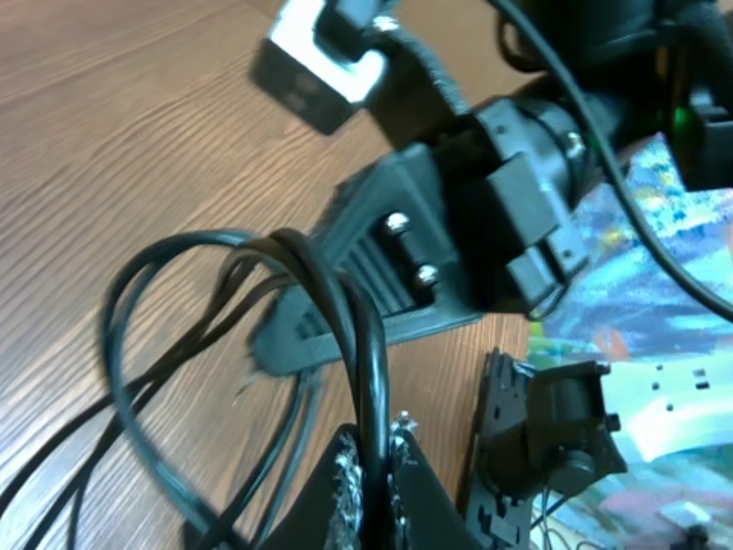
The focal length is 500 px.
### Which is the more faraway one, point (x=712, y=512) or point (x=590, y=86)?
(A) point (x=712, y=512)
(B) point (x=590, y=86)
A

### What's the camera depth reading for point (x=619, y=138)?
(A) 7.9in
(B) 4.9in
A

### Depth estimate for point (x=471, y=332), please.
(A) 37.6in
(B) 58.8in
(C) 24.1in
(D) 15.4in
C

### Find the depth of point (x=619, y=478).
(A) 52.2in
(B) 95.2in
A

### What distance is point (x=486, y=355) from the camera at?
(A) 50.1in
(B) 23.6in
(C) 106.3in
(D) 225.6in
B

